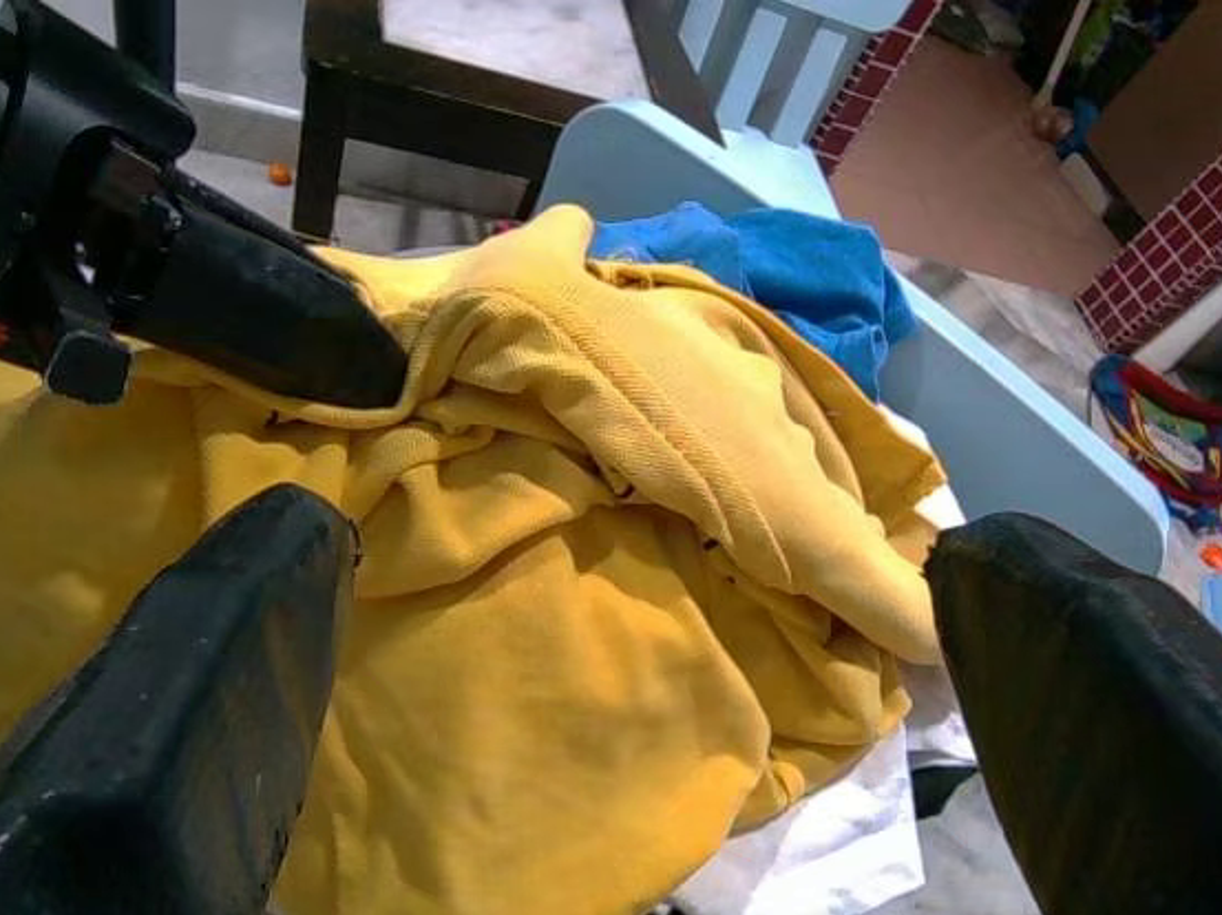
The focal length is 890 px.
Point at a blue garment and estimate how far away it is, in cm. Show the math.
Position in the image: (816, 270)
Endpoints: (670, 211), (908, 333)
Size in the image = sqrt((908 - 670)^2 + (333 - 211)^2) = 267 px
Actual size: about 12.3 cm
Distance = focal length * actual size / size in the image = 890 * 12.3 / 267 = 41.0 cm
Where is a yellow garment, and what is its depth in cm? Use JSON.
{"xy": [646, 591], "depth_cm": 22.5}
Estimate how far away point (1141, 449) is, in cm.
164.6
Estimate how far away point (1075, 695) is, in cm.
7.5
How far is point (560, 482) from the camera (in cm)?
21.4
